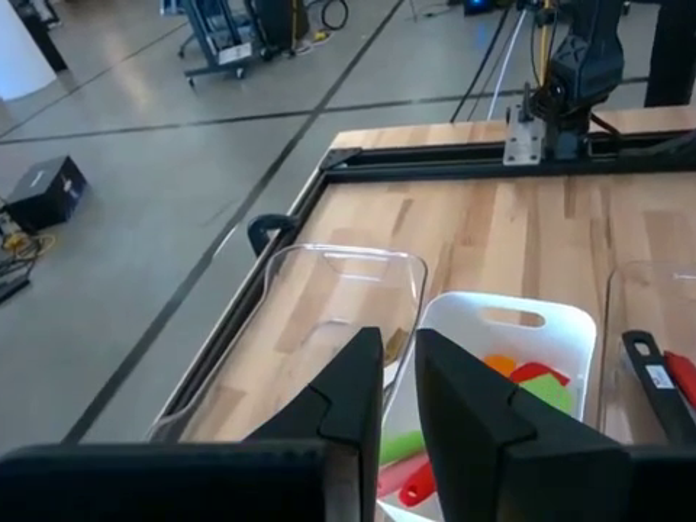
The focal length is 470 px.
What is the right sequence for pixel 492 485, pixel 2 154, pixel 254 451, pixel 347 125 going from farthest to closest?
pixel 2 154
pixel 347 125
pixel 492 485
pixel 254 451

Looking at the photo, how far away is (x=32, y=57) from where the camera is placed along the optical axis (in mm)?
5029

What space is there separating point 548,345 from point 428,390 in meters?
0.360

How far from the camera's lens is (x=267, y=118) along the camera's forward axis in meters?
3.256

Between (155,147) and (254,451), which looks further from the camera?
(155,147)

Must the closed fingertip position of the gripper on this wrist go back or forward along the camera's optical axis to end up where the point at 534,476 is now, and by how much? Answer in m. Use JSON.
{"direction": "back", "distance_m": 0.059}

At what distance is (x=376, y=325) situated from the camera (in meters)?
0.523

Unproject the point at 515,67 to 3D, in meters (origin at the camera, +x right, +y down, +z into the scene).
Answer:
(1.052, -1.216, 2.929)

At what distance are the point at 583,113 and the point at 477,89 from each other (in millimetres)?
2416

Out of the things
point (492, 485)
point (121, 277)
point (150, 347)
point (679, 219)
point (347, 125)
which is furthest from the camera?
point (347, 125)

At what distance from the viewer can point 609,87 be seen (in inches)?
22.08

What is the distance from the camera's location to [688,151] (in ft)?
1.862

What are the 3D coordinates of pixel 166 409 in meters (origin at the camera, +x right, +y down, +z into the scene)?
(-0.189, 0.155, 0.487)

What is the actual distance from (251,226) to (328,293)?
183mm

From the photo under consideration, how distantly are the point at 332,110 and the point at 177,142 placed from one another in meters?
1.128

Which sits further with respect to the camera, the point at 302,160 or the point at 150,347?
the point at 302,160

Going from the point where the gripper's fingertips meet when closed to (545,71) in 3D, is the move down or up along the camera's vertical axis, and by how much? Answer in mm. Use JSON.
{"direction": "up", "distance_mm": 252}

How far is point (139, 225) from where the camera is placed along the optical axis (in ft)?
8.534

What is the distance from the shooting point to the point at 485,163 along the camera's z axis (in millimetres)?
678

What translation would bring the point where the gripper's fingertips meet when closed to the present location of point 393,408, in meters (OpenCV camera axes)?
(0.022, 0.089, 0.237)

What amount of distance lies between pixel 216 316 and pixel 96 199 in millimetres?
1640

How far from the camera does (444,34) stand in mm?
3602

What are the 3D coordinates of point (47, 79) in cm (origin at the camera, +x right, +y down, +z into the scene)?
(-333.7, -201.8, 522.3)

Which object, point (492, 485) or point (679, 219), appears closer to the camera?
point (492, 485)

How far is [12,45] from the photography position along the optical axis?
15.876 ft

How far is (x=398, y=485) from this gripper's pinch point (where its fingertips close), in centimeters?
23.2

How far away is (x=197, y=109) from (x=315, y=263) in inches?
136.82
